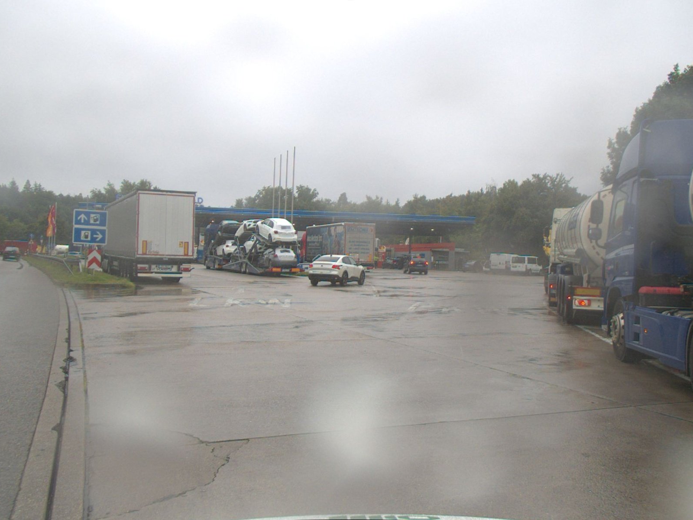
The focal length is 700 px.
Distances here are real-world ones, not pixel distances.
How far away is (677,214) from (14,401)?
29.5 ft

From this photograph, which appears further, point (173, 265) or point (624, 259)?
point (173, 265)

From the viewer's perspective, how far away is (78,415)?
6.40 meters

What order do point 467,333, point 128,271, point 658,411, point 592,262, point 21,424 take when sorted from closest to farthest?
point 21,424 < point 658,411 < point 467,333 < point 592,262 < point 128,271

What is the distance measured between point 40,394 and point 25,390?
0.29 metres

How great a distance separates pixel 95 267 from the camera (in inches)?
1159

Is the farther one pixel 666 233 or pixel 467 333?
pixel 467 333

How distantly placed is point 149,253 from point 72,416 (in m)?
25.2

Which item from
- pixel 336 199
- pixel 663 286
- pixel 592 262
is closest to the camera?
pixel 663 286

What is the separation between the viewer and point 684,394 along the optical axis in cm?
821

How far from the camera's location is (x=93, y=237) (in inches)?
1293

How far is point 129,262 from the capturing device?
30.2 meters

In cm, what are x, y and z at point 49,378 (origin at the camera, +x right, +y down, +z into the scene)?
(-351, 133, 826)

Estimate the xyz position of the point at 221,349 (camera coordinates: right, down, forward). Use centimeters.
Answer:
(-193, 131, 1084)

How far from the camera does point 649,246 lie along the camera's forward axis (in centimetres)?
1038

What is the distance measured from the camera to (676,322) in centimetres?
851

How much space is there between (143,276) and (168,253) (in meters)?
1.43

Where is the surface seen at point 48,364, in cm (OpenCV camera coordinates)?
(-388, 130, 911)

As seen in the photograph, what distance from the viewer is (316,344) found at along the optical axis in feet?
38.3

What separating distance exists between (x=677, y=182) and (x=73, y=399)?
8.62 meters

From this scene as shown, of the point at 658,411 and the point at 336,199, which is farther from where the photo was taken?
the point at 336,199

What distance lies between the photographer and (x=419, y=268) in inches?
2590

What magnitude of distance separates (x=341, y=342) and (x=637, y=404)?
217 inches
